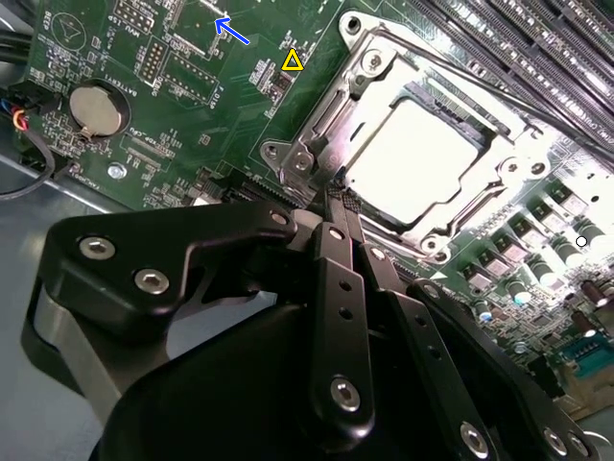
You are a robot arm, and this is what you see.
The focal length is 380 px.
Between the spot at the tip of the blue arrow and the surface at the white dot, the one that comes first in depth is the spot at the tip of the blue arrow.
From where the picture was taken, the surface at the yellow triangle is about 5.4 inches away.
